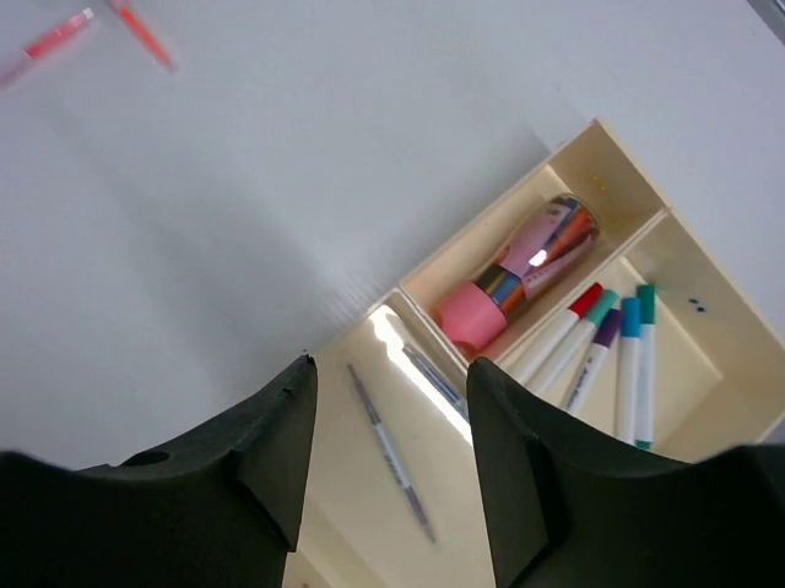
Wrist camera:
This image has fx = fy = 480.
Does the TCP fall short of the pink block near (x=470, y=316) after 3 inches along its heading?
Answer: Yes.
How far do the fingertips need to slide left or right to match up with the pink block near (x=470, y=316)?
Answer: Right: 47 millimetres.
